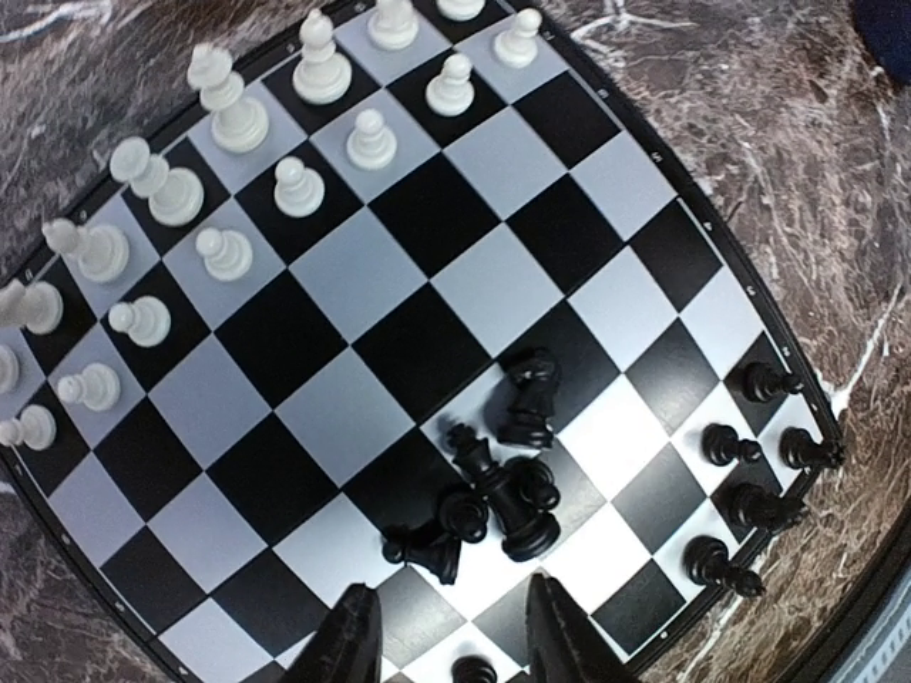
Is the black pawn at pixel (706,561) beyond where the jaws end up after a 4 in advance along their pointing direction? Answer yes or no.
no
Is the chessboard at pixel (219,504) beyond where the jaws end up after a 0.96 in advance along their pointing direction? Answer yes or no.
yes
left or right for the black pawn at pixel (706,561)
right
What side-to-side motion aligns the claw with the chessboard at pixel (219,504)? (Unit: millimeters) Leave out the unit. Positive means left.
75
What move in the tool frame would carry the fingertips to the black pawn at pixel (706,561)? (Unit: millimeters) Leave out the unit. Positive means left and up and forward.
(-95, -48, 43)
